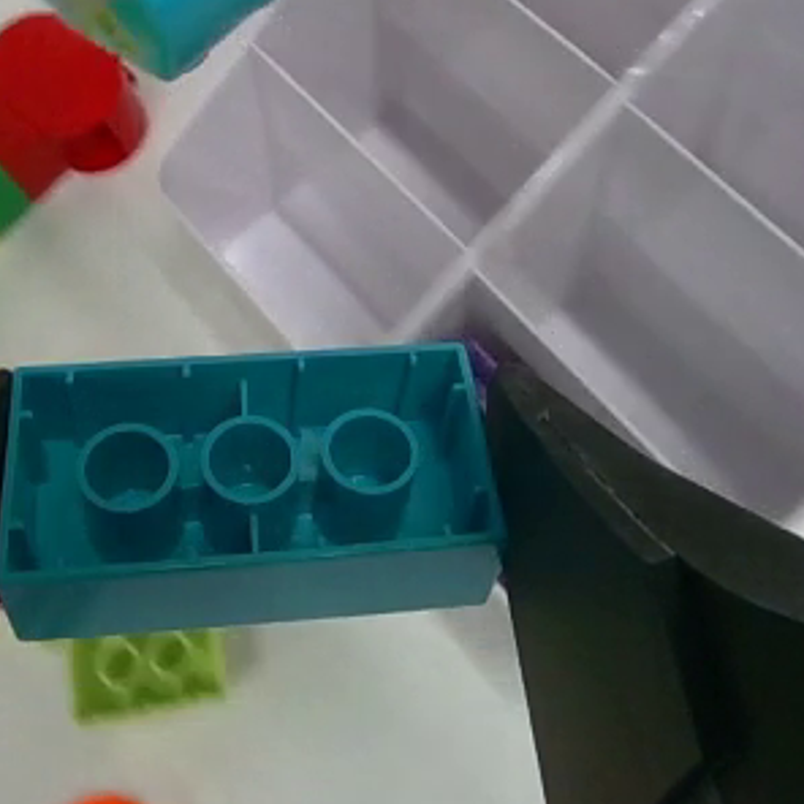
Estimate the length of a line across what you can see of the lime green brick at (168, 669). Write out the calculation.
True span ≈ 4.7 cm
Edges: (72, 682), (223, 663)
Span in pixels = √((223 - 72)² + (682 - 663)²) = 152 px
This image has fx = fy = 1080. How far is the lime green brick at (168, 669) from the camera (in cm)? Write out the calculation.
Depth = focal length × true span / span in pixels = 1080 × 4.7 / 152 = 33.4 cm
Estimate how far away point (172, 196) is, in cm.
33.0
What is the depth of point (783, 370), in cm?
27.6
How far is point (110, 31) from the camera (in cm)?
16.7
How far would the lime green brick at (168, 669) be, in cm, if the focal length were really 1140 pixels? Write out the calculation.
Depth = focal length × true span / span in pixels = 1140 × 4.7 / 152 = 35.2 cm
